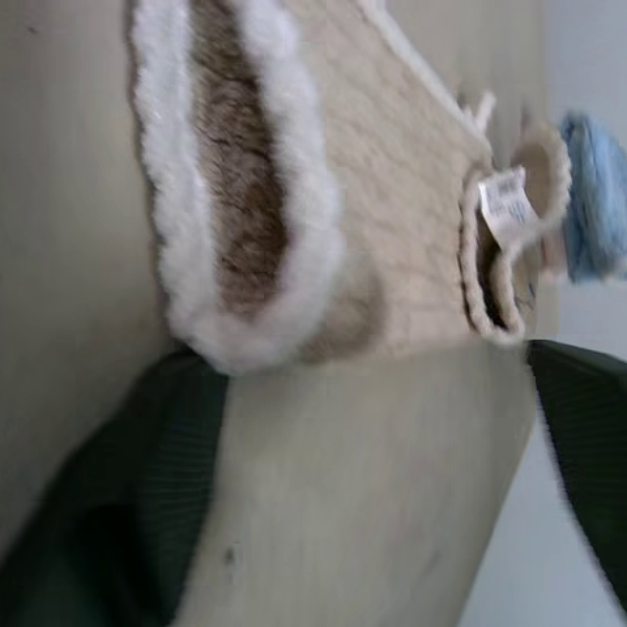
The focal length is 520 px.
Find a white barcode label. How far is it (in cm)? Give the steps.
Location: (507, 212)
Edge pixels: (497, 174), (518, 240)
Apparent span = sqrt((518 - 497)^2 + (240 - 174)^2) = 69 px
Physical span: about 3.5 cm
Distance from the camera = focal length * physical span / apparent span = 520 * 3.5 / 69 = 26.4 cm
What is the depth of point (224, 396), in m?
0.091
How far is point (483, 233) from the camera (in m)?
0.257
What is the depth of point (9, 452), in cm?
7.4
